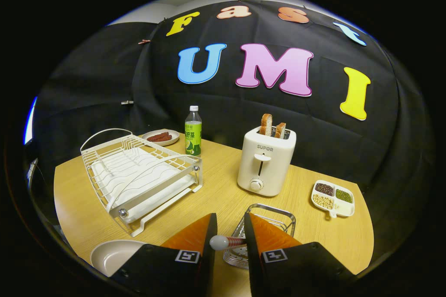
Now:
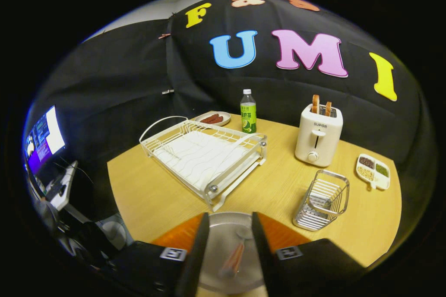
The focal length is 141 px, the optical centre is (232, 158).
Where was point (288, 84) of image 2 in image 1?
[243, 104]
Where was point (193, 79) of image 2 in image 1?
[153, 92]
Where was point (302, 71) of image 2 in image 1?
[262, 89]
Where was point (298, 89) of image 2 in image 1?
[253, 109]
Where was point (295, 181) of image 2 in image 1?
[233, 212]
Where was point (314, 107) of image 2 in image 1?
[263, 127]
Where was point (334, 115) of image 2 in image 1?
[286, 137]
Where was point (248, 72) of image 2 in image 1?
[206, 89]
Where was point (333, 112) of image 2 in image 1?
[287, 134]
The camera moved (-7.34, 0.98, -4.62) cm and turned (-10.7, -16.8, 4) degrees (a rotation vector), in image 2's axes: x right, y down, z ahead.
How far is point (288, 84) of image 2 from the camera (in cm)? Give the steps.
In image 1: (243, 104)
Lens distortion: too large to triangulate
Estimated depth ~ 53.5 cm
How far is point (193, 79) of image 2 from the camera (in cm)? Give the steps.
In image 1: (153, 92)
Lens distortion: too large to triangulate
Estimated depth ~ 80.1 cm
